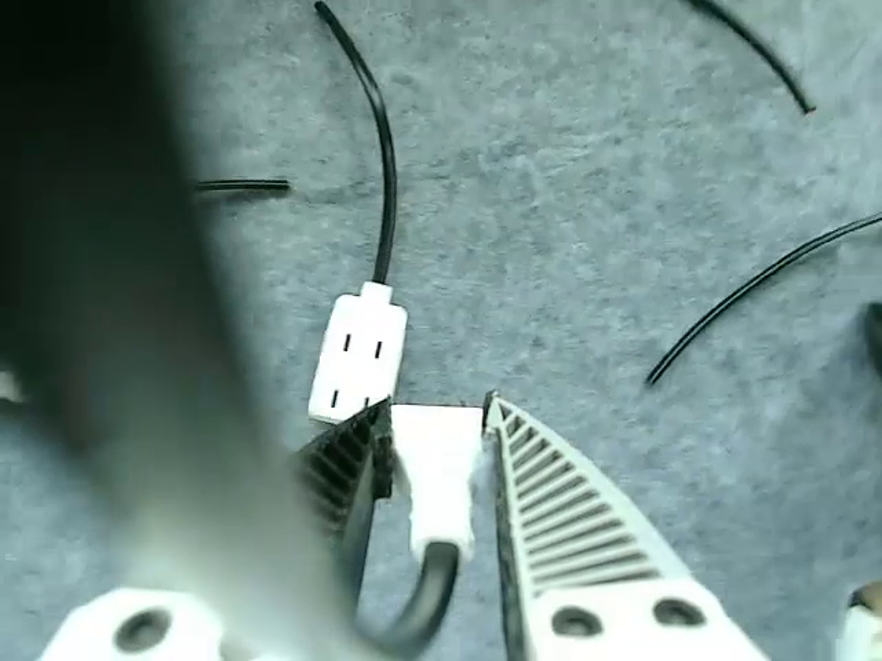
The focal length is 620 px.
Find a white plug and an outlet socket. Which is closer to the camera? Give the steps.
White plug: at (438, 482), depth ≈ 11.8 cm
Outlet socket: at (360, 355), depth ≈ 23.4 cm
Compare the depths: 11.8 < 23.4
Answer: white plug
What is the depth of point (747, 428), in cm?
25.9
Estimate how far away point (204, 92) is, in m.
0.254
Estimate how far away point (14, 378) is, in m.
0.248
